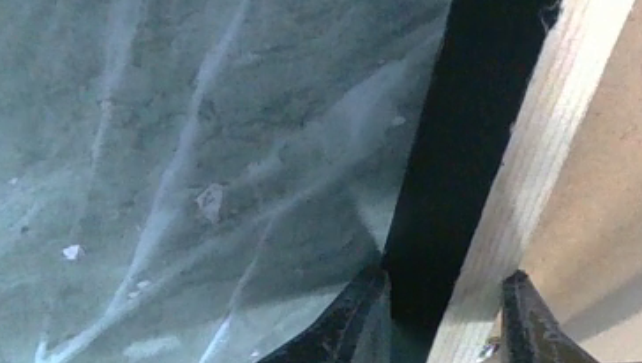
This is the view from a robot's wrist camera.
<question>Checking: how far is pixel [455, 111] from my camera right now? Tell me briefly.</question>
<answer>Pixel [455, 111] has a depth from the camera of 4.8 inches.</answer>
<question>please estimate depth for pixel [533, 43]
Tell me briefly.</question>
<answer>Along the camera's viewing axis, pixel [533, 43] is 4.1 inches out.</answer>
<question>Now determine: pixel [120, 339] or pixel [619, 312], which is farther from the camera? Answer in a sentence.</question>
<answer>Checking pixel [120, 339] against pixel [619, 312], the farther from the camera turns out to be pixel [619, 312].</answer>
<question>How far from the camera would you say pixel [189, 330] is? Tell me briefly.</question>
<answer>The scene depth at pixel [189, 330] is 5.5 inches.</answer>
